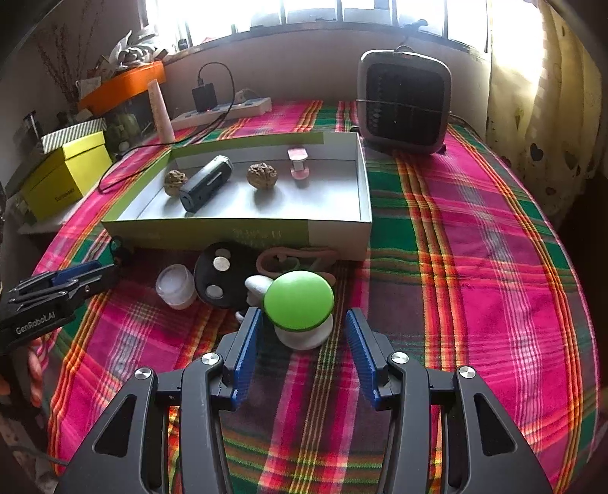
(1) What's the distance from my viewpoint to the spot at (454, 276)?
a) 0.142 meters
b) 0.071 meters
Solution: a)
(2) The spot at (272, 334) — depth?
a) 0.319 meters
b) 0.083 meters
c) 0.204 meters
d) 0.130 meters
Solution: d)
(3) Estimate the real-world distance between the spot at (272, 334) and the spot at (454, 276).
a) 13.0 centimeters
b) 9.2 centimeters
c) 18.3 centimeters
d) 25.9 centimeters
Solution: a)
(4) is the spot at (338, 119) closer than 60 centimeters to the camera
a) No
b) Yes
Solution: b)
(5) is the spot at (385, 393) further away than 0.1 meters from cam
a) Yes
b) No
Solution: b)
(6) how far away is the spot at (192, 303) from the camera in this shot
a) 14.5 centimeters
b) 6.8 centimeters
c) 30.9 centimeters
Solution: a)
